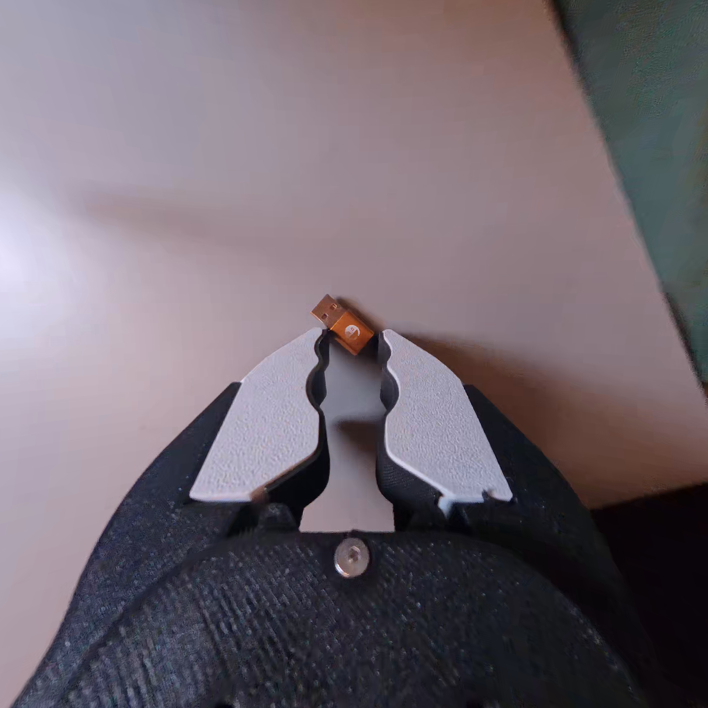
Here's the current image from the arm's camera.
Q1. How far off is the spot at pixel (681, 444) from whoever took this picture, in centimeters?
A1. 17.3 centimeters

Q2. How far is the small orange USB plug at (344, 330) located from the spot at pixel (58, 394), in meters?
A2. 0.137 meters

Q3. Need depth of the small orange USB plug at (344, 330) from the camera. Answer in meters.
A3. 0.133 meters

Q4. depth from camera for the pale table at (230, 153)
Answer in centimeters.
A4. 13.5 centimeters

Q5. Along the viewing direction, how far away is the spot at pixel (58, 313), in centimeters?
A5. 13.5 centimeters

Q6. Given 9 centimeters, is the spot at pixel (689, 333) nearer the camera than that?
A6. no

